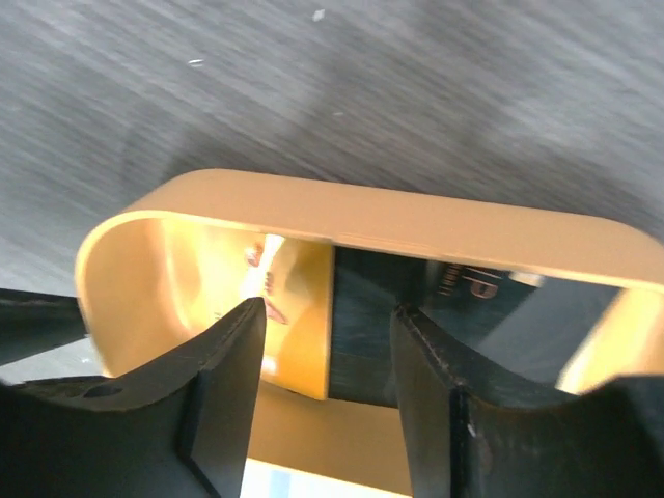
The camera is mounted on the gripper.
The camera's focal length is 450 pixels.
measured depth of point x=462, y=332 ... 16.4cm.
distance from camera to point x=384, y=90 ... 13.2cm.
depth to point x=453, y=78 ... 12.6cm.
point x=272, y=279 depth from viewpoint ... 16.0cm.
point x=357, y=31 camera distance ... 12.6cm.
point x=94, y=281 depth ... 13.9cm.
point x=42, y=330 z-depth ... 14.7cm.
